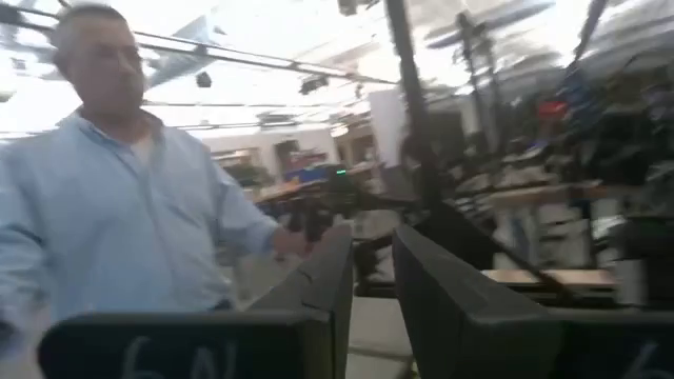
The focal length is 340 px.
Check whether the distance from the camera to the spot at (494, 21) is below 600 cm. Reply YES or NO.
YES
Estimate the distance that separates the spot at (494, 21) and the spot at (39, 74).
roughly 451 cm
Estimate the true distance between the spot at (331, 112) and the spot at (598, 127).
roughly 401 cm
The spot at (39, 74) further away than the spot at (598, 127)? Reply YES or NO.
YES
what is distance between the spot at (113, 99) and the spot at (520, 223)
roughly 210 cm
Can you tell how far the spot at (331, 112) is from the camera?
roughly 440 cm
